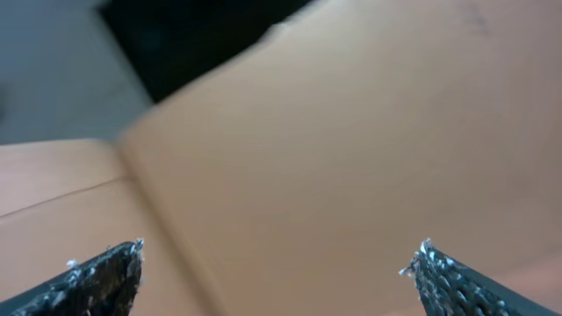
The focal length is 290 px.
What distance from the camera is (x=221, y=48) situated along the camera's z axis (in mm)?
2430

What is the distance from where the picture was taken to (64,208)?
63.7 cm

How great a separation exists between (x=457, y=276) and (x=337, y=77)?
2.030 feet

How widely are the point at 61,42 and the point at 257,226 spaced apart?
294.7 centimetres

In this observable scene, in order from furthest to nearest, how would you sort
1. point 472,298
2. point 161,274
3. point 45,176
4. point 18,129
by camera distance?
point 18,129 > point 161,274 > point 45,176 > point 472,298

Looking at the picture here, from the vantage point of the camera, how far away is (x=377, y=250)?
2.337ft

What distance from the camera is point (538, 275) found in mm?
595

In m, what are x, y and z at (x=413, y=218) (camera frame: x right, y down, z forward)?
(0.316, 0.144, 0.683)

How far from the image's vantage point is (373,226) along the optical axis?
0.702 metres

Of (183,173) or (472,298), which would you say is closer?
(472,298)

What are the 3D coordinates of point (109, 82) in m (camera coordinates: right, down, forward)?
(-1.574, -0.696, 2.582)

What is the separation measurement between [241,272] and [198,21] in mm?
2304

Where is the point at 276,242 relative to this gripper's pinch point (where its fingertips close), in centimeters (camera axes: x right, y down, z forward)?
(-1.4, 18.8, 65.5)

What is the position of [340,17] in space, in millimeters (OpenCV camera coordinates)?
(129, -309, 626)

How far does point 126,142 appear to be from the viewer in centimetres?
76.4

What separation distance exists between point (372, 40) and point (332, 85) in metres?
0.128

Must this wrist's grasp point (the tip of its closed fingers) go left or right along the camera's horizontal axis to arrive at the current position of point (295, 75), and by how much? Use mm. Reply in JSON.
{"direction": "right", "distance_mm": 32}

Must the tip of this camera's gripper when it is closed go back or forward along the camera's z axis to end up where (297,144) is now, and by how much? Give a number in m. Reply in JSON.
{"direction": "forward", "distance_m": 0.597}

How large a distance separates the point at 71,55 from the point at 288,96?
2842mm

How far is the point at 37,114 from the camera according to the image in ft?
8.952

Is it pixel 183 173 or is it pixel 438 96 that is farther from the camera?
pixel 183 173

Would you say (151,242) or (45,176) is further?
(151,242)

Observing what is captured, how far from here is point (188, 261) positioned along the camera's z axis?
2.636 feet

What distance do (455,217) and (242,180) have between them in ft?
1.705

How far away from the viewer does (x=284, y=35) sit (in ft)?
2.134

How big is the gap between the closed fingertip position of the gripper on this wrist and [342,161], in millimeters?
606

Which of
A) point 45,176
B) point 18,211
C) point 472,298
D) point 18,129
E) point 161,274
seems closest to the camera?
point 472,298
